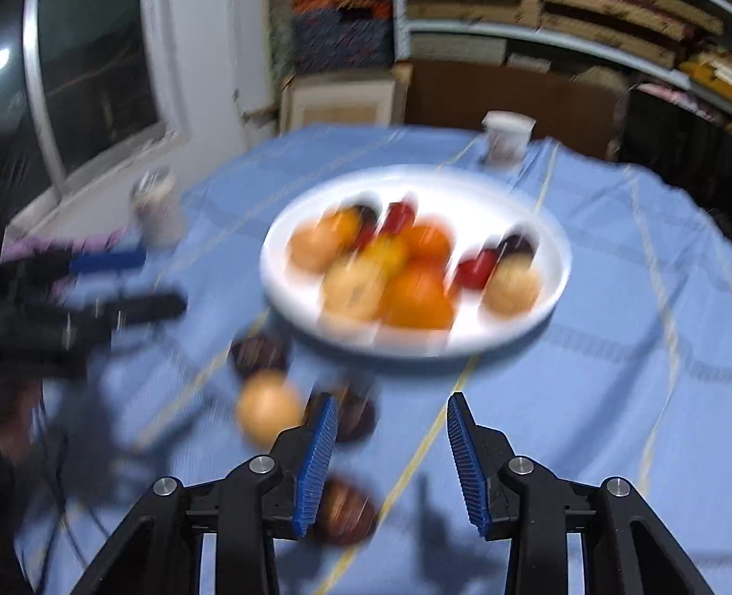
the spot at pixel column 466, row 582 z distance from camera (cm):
11.1
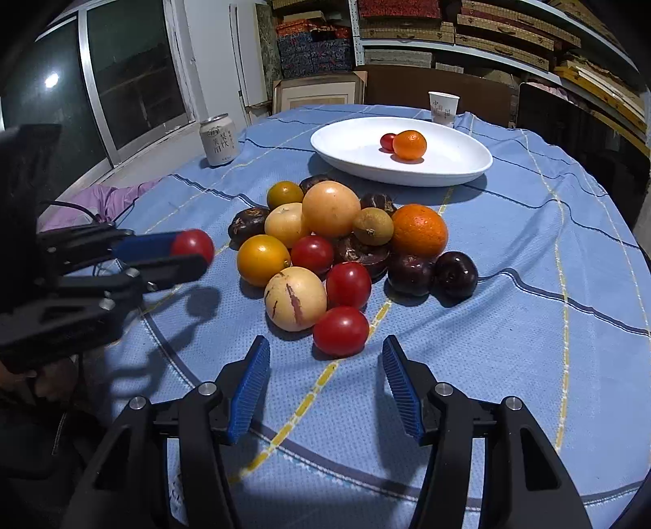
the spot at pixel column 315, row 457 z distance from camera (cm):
9.9
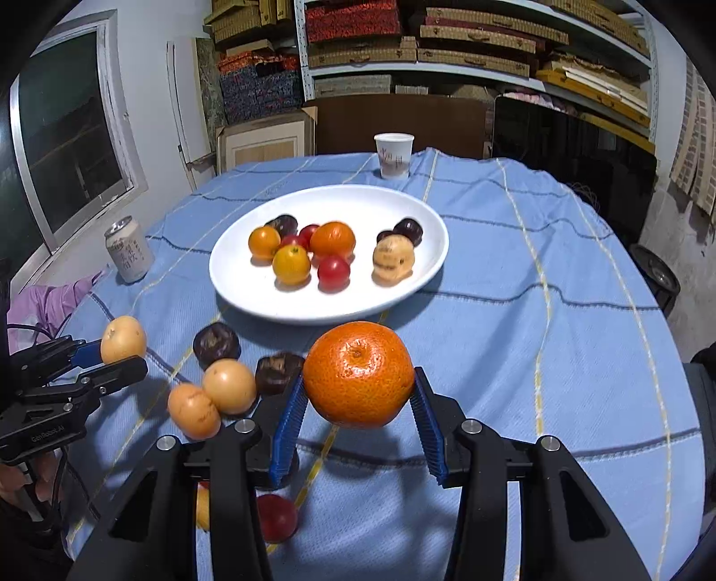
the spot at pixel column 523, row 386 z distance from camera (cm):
17.5
